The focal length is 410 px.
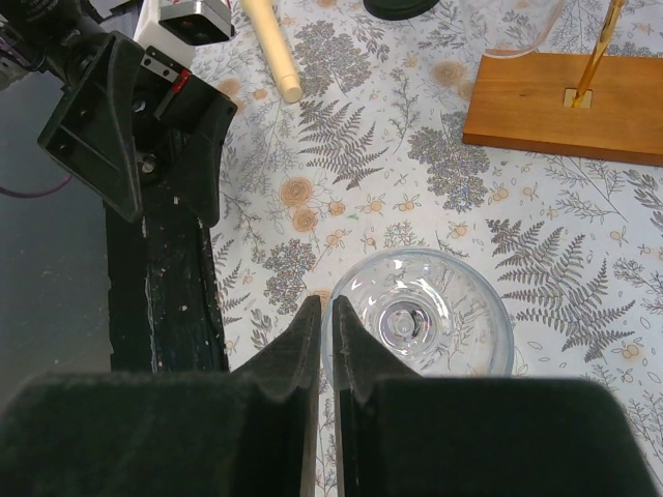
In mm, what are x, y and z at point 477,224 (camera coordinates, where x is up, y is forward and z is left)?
(29, 414, -148)

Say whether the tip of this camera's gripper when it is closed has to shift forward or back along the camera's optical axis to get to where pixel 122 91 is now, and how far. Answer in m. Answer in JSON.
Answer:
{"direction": "forward", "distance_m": 0.125}

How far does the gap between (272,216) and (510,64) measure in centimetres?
31.9

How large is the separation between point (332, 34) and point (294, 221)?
0.293 m

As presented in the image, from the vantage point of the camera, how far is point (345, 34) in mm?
563

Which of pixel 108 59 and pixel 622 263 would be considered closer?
pixel 108 59

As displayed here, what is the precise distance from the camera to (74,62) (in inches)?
12.81

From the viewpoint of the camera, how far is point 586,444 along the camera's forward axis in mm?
30

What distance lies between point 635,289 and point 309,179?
343 millimetres

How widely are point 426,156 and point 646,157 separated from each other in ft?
0.687

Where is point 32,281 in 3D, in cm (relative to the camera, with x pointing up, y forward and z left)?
(-3.7, 52.6, 39.1)

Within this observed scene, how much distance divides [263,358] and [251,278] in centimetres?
37.1

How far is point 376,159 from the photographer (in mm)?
472

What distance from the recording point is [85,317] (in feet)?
1.586

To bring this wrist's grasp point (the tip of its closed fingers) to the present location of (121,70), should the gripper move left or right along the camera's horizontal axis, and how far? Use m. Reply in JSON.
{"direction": "left", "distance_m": 0.139}

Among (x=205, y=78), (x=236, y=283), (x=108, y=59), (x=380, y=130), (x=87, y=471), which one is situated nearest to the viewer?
(x=87, y=471)

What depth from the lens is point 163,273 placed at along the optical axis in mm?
482

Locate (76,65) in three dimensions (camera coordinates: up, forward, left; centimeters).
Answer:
(15.1, 32.5, 20.6)

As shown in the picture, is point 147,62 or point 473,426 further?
point 147,62

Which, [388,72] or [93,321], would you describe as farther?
[388,72]

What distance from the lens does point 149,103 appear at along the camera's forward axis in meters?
0.340

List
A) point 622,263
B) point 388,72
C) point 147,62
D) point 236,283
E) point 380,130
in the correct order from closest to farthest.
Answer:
point 147,62
point 622,263
point 236,283
point 380,130
point 388,72

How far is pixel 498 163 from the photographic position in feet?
1.426

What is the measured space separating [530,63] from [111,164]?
17.20 inches

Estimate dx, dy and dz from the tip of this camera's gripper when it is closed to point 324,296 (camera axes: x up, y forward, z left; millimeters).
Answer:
(-26, 273, 6)

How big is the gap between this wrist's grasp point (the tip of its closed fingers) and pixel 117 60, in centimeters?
23.3

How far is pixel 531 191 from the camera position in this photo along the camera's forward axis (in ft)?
1.358
